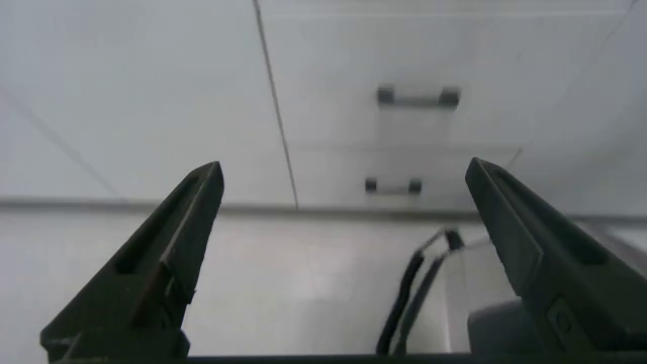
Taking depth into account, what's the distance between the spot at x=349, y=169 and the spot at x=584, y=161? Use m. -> 0.381 meters or so.
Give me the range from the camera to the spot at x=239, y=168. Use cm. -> 59.2 centimeters or so.
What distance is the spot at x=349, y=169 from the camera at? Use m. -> The depth is 0.591 meters.
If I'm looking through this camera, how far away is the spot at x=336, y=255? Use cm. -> Roughly 72.3 centimeters from the viewpoint.
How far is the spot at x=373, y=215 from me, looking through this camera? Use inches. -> That's 30.0 inches.
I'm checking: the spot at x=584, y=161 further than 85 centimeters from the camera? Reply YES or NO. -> NO
